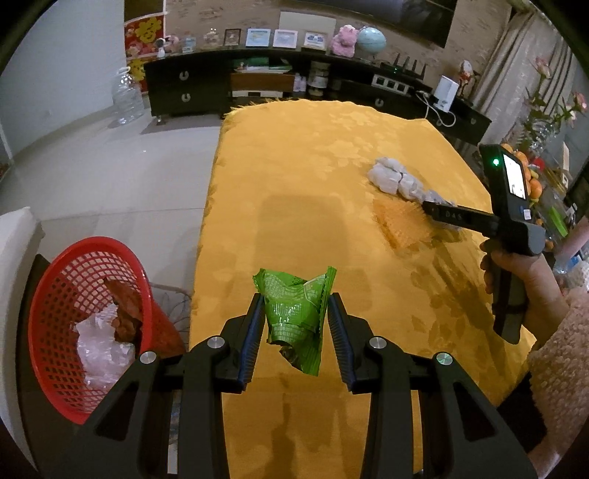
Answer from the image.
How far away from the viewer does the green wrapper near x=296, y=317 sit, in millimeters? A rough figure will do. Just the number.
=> 104
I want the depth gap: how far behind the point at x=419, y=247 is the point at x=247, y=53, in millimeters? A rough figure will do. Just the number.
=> 588
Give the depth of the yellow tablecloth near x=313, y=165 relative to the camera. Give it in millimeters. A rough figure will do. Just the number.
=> 318
